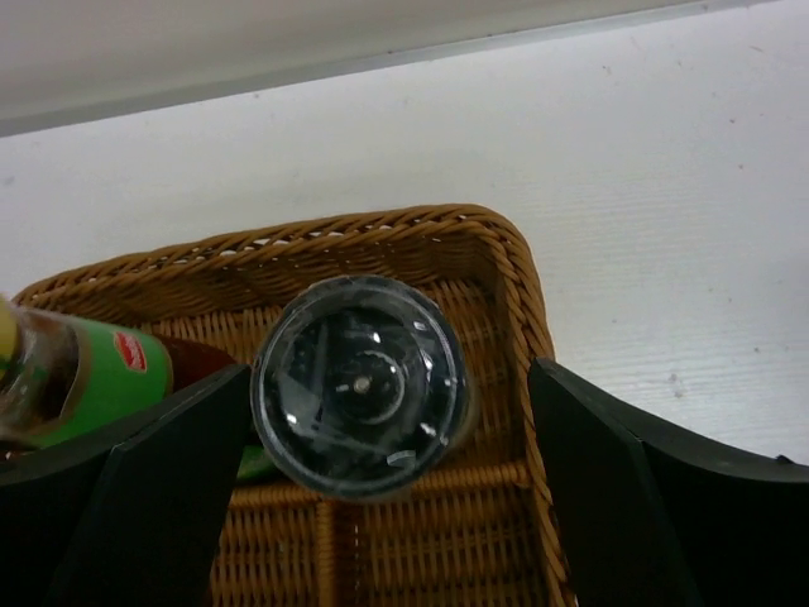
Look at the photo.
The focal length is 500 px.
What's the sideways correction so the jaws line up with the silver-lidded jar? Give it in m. left: 0.008
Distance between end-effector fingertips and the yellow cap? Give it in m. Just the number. 0.095
